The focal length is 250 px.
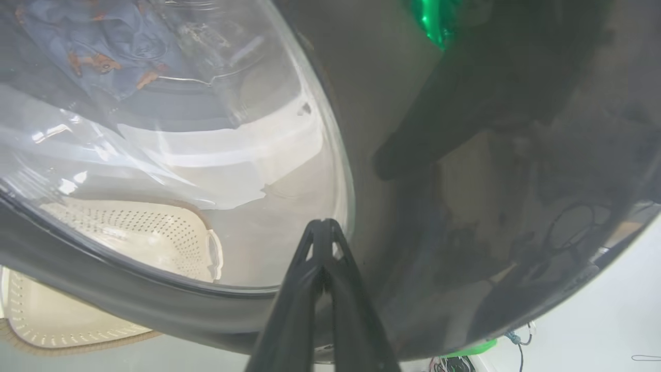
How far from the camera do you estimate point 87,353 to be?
0.391 meters

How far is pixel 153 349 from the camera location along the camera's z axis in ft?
1.491
